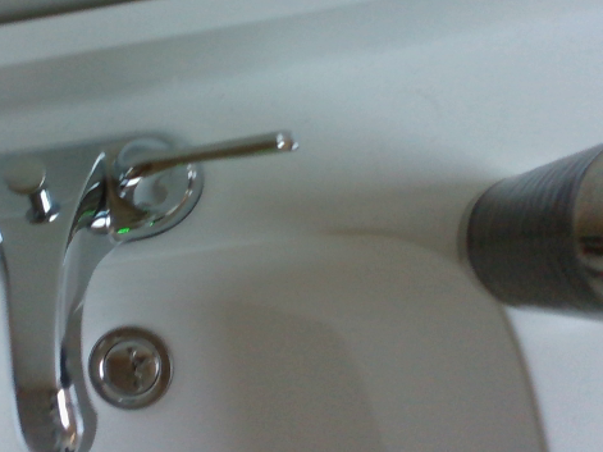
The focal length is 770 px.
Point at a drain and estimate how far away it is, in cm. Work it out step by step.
Position in the image: (129, 365)
Edges: (130, 327), (130, 407)
Apparent size = 407 − 327 = 80 px
Physical size ≈ 3.7 cm
Depth = focal length × physical size ÷ apparent size = 770 × 3.7 ÷ 80 = 35.6 cm
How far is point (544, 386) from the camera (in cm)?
35.8
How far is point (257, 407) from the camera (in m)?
0.364
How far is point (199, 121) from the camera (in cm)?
38.0
